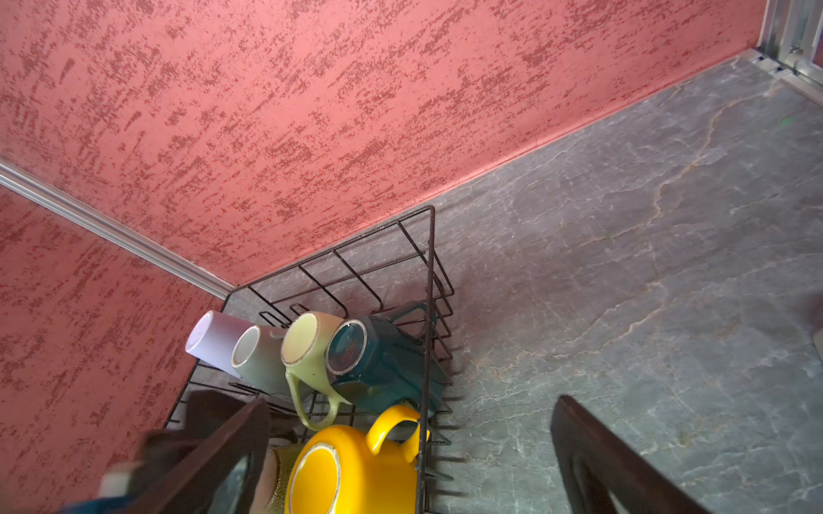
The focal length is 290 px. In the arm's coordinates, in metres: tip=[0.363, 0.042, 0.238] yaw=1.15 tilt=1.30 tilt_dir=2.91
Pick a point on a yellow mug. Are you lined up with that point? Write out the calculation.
Yellow mug: at (356, 471)
Going straight down, the gripper lands at: (568, 498)
Error right in the image ≈ -0.116 m
Error up in the image ≈ 0.009 m
Image right, in the arm's axes = (cos(yaw), sin(yaw)) = (cos(1.15), sin(1.15)) = (0.408, 0.913)
Image up, in the arm's axes = (-sin(yaw), cos(yaw)) = (-0.913, 0.408)
Move = error right · image right + error up · image up = -0.116 · (0.408, 0.913) + 0.009 · (-0.913, 0.408) = (-0.056, -0.102) m
New position = tip + move = (0.363, 0.042) + (-0.056, -0.102) = (0.307, -0.060) m
Length of the move = √((-0.056)² + (-0.102)²) = 0.116 m
Lined up (within 0.02 m)? 0.116 ≥ 0.02, so no
